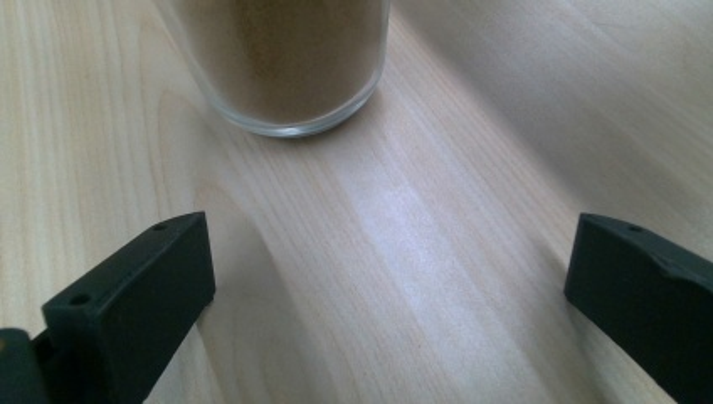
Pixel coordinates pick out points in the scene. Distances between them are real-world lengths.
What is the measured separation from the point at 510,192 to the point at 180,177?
0.420 ft

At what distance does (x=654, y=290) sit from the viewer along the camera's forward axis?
0.068m

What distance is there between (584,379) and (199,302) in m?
0.114

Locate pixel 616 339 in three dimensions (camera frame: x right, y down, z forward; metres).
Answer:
(0.056, 0.029, 0.078)

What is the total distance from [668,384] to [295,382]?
0.294 ft

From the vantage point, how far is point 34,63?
0.560 feet

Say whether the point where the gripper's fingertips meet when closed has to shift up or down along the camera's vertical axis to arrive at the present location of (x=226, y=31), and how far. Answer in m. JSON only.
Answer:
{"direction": "up", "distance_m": 0.057}

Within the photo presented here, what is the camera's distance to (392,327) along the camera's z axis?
118mm

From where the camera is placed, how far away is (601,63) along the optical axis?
6.79 inches

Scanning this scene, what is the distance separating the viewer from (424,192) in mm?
140

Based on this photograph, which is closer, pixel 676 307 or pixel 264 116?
pixel 676 307

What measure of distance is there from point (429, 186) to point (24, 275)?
0.147 metres

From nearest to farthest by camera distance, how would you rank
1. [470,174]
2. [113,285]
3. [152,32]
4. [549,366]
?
[113,285] < [549,366] < [470,174] < [152,32]

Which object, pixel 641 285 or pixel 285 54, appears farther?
pixel 285 54

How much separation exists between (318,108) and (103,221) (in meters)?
0.090

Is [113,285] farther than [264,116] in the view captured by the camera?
No

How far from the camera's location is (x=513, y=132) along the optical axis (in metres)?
0.153

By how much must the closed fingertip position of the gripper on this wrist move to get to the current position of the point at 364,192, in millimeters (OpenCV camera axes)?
(-6, -10, 28)

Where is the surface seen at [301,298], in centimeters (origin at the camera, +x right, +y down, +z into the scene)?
(-1.8, 3.2, 12.2)

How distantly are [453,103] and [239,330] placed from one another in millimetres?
124

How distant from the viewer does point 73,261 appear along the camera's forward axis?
0.127 m

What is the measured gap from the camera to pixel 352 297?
122 millimetres

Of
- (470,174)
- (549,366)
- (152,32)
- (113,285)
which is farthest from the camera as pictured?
(152,32)

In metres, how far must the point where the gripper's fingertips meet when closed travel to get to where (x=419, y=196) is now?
0.032

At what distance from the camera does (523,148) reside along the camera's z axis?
0.149 metres

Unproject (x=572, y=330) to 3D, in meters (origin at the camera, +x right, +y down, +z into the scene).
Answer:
(0.070, 0.042, 0.117)

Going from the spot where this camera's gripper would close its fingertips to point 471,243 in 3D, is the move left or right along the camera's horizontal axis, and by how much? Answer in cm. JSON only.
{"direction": "right", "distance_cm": 3.3}
